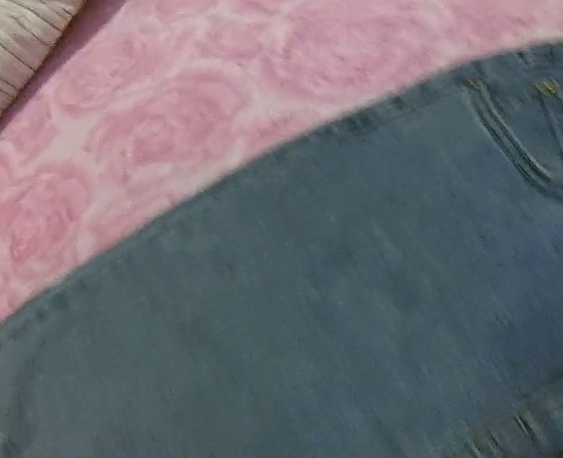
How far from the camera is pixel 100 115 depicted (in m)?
0.475

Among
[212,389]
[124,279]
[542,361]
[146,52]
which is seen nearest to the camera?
[542,361]

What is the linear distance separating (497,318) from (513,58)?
0.174m

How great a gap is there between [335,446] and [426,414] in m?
0.045

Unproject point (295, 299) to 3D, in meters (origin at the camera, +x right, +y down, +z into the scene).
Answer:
(0.007, 0.037, 0.294)

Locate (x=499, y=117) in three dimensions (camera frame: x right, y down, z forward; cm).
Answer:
(11.8, -6.6, 29.6)

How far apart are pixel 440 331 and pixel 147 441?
0.556 ft

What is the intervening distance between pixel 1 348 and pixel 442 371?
32.5 cm

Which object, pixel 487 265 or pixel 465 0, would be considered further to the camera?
pixel 465 0

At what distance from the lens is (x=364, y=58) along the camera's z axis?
1.239ft

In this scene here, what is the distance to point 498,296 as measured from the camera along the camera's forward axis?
243 mm

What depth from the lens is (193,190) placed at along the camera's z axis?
37.9cm

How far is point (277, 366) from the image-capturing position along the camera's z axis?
278 mm

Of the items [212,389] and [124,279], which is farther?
[124,279]

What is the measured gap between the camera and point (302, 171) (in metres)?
0.341

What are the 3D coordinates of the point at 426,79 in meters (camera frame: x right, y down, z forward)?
(0.087, -0.096, 0.339)

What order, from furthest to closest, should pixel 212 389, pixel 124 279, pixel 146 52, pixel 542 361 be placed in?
pixel 146 52
pixel 124 279
pixel 212 389
pixel 542 361

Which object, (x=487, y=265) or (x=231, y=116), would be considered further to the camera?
(x=231, y=116)

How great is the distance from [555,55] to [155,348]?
293 mm

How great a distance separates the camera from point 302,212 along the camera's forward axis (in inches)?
12.70

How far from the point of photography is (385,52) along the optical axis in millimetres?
374

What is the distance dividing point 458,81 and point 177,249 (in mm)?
201

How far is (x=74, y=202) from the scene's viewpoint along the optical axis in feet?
1.417
